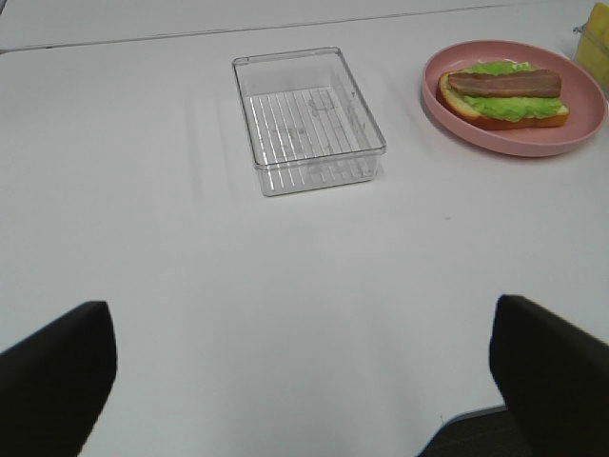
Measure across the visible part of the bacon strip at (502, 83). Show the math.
Actual size: about 12.3 cm
Edge pixels: (450, 83), (560, 83)
Size in the image = 560 - 450 = 110 px
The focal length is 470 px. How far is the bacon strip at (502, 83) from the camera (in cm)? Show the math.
Distance = focal length * actual size / size in the image = 470 * 12.3 / 110 = 52.6 cm
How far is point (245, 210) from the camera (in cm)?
46.7
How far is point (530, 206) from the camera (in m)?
0.473
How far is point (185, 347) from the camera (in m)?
0.374
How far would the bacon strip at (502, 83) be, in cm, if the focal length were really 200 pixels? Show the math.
Distance = focal length * actual size / size in the image = 200 * 12.3 / 110 = 22.4 cm
